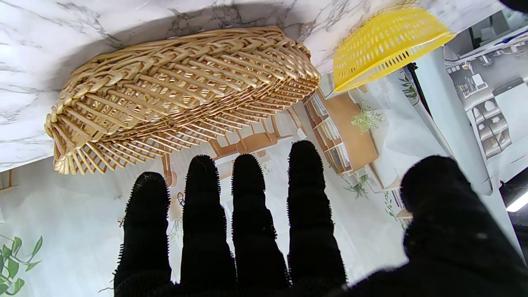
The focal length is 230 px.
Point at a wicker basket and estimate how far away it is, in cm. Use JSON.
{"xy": [177, 90], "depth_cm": 17.3}
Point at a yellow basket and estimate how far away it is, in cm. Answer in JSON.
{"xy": [383, 45], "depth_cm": 31.5}
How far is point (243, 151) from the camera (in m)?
0.765
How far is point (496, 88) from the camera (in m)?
1.989
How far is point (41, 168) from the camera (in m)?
0.562
